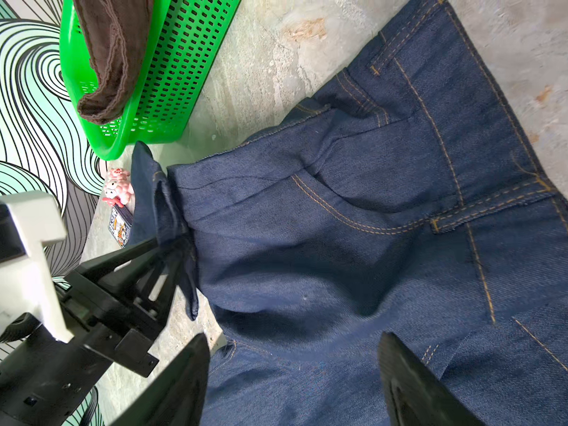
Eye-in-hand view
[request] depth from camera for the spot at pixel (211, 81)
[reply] 13.1 in
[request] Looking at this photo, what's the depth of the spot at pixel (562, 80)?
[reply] 5.5 in
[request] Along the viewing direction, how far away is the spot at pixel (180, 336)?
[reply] 16.4 in
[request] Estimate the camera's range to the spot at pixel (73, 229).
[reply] 25.7 in
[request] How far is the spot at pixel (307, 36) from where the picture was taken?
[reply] 9.5 in
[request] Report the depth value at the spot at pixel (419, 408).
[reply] 2.4 in
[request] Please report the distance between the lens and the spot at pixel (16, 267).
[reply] 5.7 in
